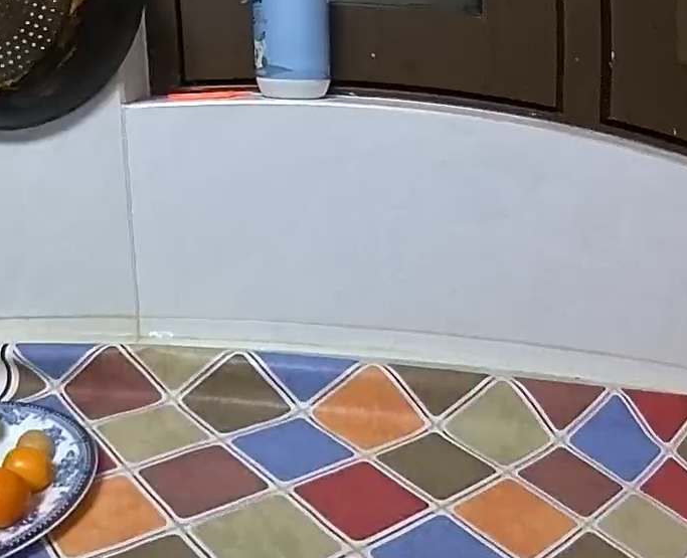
estimated depth of the surface at [37, 190]: 19.2 inches
farther from lens, the surface at [192, 364] or the surface at [24, 27]: The surface at [192, 364]
depth at the surface at [274, 284]: 20.4 inches
distance the surface at [274, 284] to the surface at [37, 190]: 8.6 inches
true distance the surface at [24, 27] to the surface at [192, 364]: 12.2 inches
distance from camera to the surface at [451, 338]: 20.9 inches
camera range to the surface at [620, 314]: 20.7 inches
